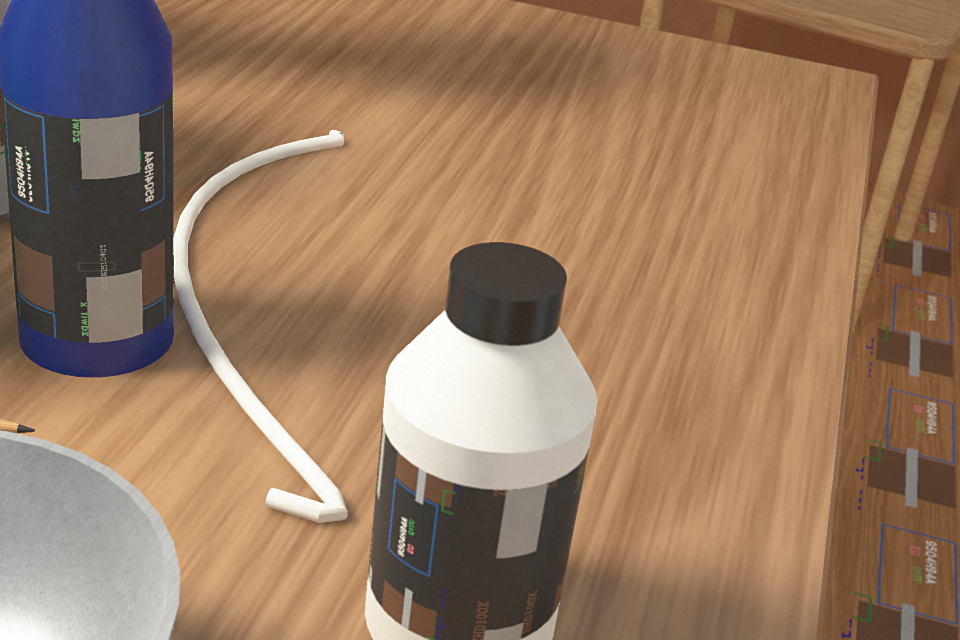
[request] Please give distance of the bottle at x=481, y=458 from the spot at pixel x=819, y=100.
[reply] 521 millimetres
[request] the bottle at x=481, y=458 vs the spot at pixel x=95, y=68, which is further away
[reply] the spot at pixel x=95, y=68
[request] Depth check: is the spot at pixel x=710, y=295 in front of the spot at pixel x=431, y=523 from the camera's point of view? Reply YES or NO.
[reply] NO
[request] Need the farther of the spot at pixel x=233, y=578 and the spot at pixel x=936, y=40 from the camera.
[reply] the spot at pixel x=936, y=40
